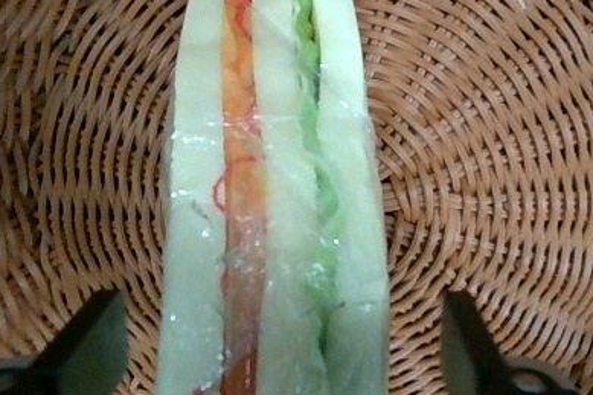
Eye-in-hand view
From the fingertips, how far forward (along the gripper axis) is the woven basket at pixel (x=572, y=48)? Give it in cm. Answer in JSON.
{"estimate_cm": 4.7}
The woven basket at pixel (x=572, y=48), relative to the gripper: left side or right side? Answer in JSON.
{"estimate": "right"}
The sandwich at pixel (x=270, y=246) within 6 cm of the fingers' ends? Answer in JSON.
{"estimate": true}
